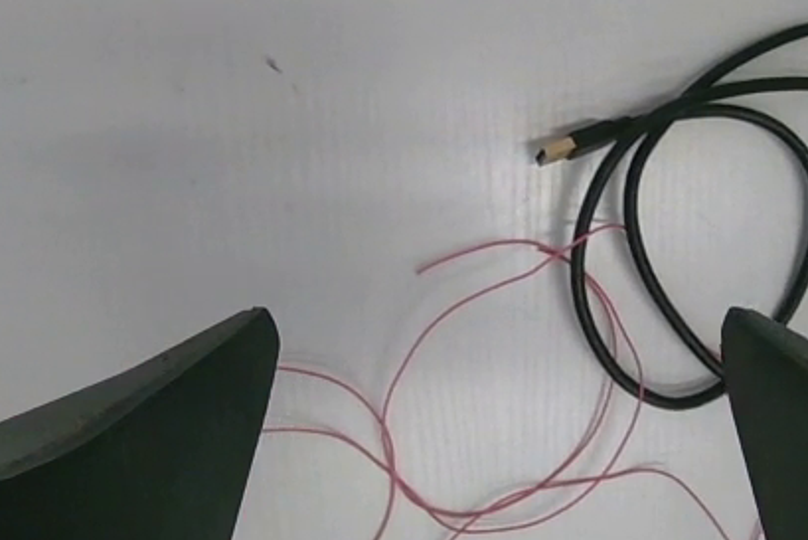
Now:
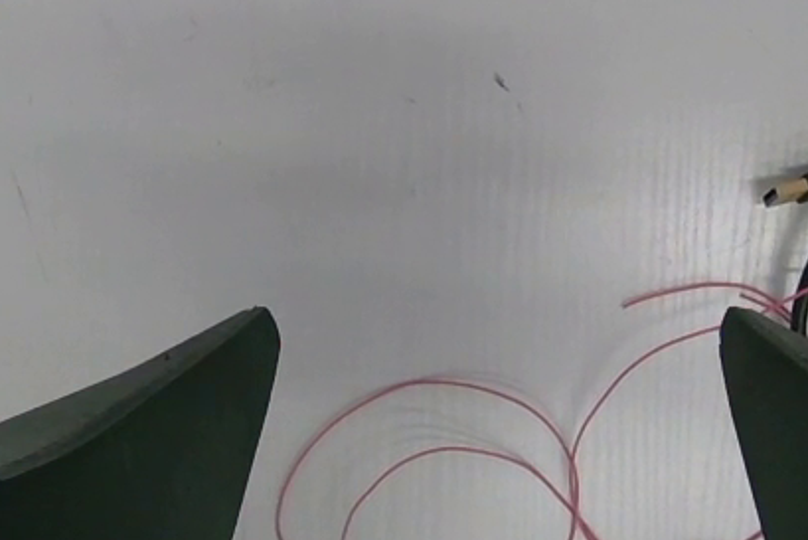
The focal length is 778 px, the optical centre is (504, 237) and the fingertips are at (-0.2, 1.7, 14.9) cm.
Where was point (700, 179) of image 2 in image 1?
[477, 143]
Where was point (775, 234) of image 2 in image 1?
[550, 190]
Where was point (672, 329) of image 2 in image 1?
[465, 288]
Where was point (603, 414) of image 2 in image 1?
[408, 375]
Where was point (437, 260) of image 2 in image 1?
[228, 246]
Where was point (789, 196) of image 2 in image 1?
[557, 155]
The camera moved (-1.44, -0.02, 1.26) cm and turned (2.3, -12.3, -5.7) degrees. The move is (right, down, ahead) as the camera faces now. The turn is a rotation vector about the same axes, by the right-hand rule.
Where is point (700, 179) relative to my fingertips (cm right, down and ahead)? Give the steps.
In image 1: (477, 143)
Lens distortion: small
Corrected for the turn = (477, 143) rotated by (-2.3, 12.3, 5.7) degrees = (653, 179)
Shift in x = 653 - 700 = -47 px
Pixels from centre = 653 - 504 = 149 px
Depth = (focal length × move right - pixels from centre × move ahead) / shift = (778 × (-1.44) - 149 × 1.26) / (-47) = (-1120.32 - 187.74) / (-47) = -1308.06 / (-47) = 27.8 cm
Right of the camera = (x - centre x) × depth / focal length = (700 - 504) × 27.8 / 778 = 7.0 cm
Down from the camera = (y - centre y) × depth / focal length = (179 - 237) × 27.8 / 778 = -2.1 cm
From the fingertips = (right, down, depth) - fingertips = (7.0, -2.1, 27.8) - (-0.2, 1.7, 14.9) = (7.2, -3.8, 12.9) cm
Between the fingers? no
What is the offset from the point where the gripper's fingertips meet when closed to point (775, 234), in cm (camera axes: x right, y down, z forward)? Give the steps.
In image 1: (550, 190)
Lens distortion: small
Corrected for the turn = (550, 190) rotated by (-2.3, 12.3, 5.7) degrees = (725, 234)
Shift in x = 725 - 775 = -50 px
Pixels from centre = 725 - 504 = 221 px
Depth = (focal length × move right - pixels from centre × move ahead) / shift = (778 × (-1.44) - 221 × 1.26) / (-50) = (-1120.32 - 278.46) / (-50) = -1398.78 / (-50) = 28.0 cm
Right of the camera = (x - centre x) × depth / focal length = (775 - 504) × 28.0 / 778 = 9.8 cm
Down from the camera = (y - centre y) × depth / focal length = (234 - 237) × 28.0 / 778 = -0.1 cm
From the fingertips = (right, down, depth) - fingertips = (9.8, -0.1, 28.0) - (-0.2, 1.7, 14.9) = (10.0, -1.8, 13.1) cm
Between the fingers? no
